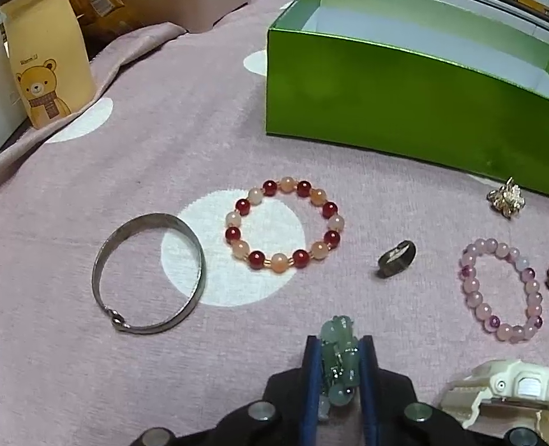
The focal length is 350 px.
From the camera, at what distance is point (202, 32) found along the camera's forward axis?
1.180ft

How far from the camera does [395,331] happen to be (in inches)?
5.38

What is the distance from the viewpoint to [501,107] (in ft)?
0.524

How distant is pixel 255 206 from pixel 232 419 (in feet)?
0.407

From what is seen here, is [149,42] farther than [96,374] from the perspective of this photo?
Yes

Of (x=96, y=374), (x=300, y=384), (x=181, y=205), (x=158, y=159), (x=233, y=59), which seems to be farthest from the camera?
(x=233, y=59)

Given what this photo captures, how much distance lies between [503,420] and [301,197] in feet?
0.491

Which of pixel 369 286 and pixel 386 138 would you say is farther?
pixel 386 138

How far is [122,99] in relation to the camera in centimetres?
26.0

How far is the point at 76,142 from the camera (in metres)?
0.224

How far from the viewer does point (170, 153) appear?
0.211 m

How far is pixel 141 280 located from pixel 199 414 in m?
0.068

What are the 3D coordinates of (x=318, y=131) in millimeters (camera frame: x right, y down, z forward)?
(26, -58, 210)

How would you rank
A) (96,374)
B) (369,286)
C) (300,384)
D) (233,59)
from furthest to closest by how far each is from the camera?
(233,59), (369,286), (96,374), (300,384)

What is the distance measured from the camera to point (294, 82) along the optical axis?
188mm

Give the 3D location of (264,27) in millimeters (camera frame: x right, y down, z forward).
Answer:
(-21, -233, 364)

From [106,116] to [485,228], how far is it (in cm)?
28.1

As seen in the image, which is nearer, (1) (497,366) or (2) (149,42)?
(1) (497,366)

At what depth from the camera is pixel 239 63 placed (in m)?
0.295

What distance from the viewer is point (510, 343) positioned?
0.129 meters

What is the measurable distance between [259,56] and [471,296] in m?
0.276

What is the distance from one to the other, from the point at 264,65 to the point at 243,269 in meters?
0.211

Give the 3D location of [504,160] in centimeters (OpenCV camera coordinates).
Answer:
(14.7, -4.5, 18.6)
